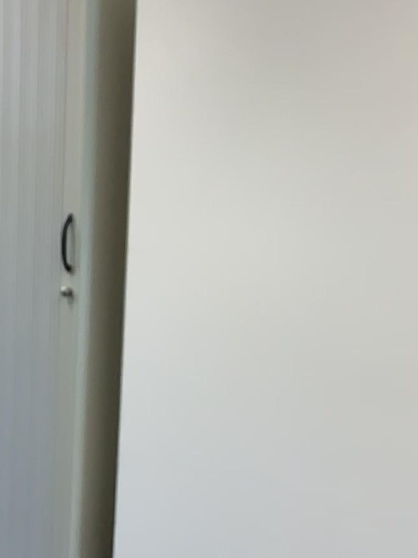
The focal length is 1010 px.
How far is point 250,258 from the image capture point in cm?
238

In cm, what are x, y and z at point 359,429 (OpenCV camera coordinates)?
(34, 34, 231)

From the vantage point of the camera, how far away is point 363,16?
2.13 metres

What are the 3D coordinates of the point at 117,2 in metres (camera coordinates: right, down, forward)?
(-0.22, -0.67, 2.43)

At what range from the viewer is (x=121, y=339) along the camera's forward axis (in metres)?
2.61

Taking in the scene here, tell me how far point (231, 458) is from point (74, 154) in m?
0.85

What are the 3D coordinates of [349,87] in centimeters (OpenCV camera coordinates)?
(31, -42, 218)

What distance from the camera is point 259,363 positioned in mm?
2417

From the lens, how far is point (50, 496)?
9.24 ft

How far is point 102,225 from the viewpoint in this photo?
258 cm

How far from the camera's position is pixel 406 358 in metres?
2.22

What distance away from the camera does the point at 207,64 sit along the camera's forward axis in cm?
235

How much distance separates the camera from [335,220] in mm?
2249
